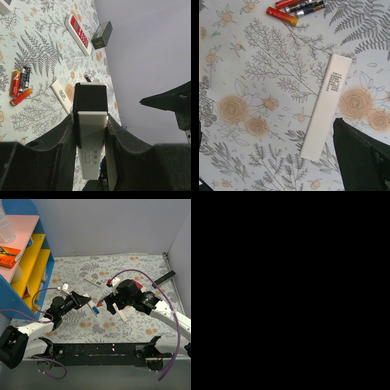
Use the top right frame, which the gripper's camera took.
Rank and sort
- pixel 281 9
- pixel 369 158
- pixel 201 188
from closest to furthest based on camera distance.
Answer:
pixel 369 158 < pixel 281 9 < pixel 201 188

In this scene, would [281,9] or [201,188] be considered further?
[201,188]

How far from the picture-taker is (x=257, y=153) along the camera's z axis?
33.1 centimetres

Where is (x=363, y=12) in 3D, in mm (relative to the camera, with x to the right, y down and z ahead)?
(91, -111, 321)

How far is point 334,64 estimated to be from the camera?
0.32 m

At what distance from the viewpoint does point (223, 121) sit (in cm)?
32.4

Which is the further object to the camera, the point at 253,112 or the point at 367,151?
the point at 253,112

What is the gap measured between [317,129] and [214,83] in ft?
0.52

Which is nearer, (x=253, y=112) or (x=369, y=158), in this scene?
(x=369, y=158)

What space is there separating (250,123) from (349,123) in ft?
0.45

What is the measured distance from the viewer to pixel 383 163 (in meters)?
0.09

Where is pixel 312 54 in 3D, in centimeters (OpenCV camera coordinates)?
(2.4, -5.5, 32.2)

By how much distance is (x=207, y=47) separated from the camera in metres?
0.31

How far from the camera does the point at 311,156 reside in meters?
0.33

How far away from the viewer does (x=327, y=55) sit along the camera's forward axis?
324 mm

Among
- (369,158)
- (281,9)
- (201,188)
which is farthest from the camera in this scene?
(201,188)

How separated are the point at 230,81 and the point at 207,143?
0.10 metres

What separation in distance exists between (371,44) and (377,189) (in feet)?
0.87

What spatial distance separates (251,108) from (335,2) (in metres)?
0.18

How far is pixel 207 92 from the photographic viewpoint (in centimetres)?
31.8

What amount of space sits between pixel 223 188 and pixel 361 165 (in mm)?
282

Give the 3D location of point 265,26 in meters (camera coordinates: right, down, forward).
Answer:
(-0.040, -0.093, 0.315)

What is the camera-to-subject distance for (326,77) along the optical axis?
1.058ft
